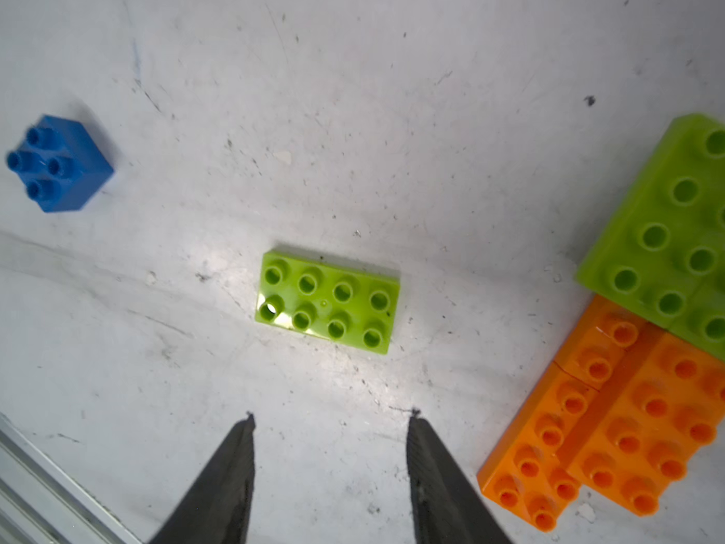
(1) By how much should the gripper move forward to bring its tips level with the blue brick @ (58, 163), in inches? No need to be exact. Don't use digits.
Solution: Four inches.
(2) From the wrist cam's point of view, where is the blue brick @ (58, 163) relative to the gripper's aim, horizontally and vertically, in inches? No need to be exact. Don't use digits.
Solution: Five inches to the left, then two inches up.
(3) How far away from the viewer does the lime-green lego brick @ (318, 299) sit, in inches? No need to be exact. Don't use digits.
Solution: Six inches.
